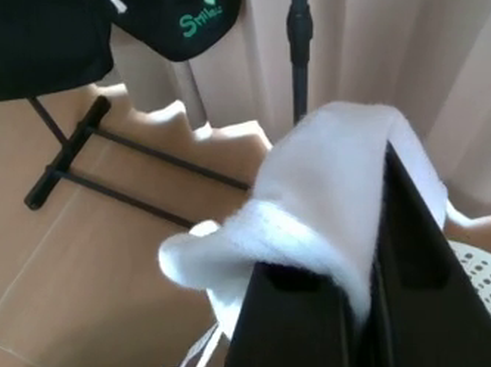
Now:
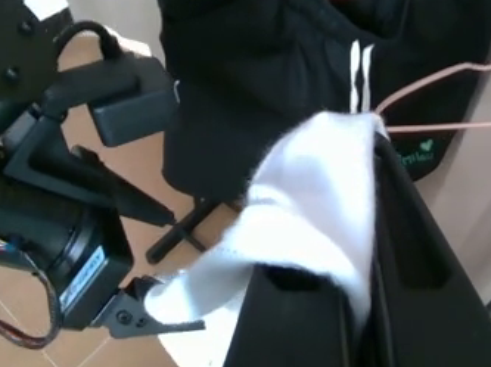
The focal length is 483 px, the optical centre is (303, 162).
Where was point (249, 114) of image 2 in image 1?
out of view
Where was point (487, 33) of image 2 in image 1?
out of view
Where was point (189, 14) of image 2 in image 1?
out of view
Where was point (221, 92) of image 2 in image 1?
out of view
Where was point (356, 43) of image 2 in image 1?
out of view
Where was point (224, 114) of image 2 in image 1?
out of view
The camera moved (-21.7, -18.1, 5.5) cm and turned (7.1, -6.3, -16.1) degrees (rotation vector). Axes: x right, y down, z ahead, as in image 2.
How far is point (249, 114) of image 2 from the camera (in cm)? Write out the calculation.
Match in image 1: out of view, so can't triangulate
Depth by eye ≈ 65.4 cm
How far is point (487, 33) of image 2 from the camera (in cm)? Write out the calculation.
Match in image 1: out of view, so can't triangulate
Depth by eye ≈ 66.8 cm
